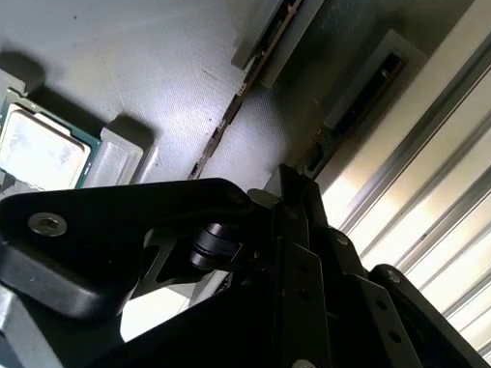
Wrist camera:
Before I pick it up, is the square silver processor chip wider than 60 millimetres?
no
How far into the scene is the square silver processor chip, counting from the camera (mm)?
148
